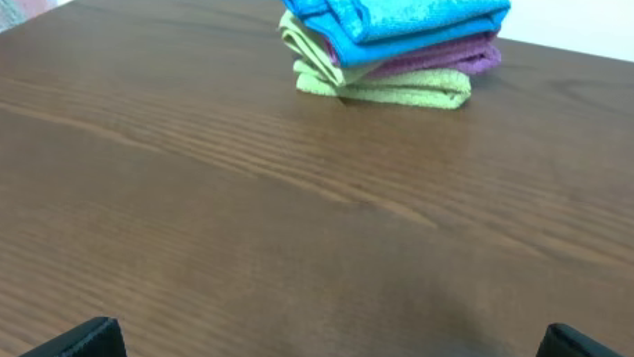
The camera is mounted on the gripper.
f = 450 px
camera-nearest of the spot at x=522, y=259 and the spot at x=608, y=61: spot at x=522, y=259
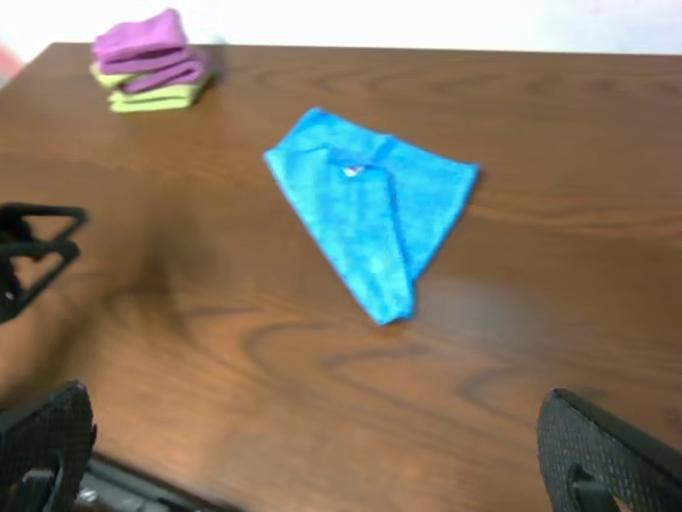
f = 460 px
camera-nearest of the spot at x=286, y=37 and the spot at x=110, y=396: spot at x=110, y=396
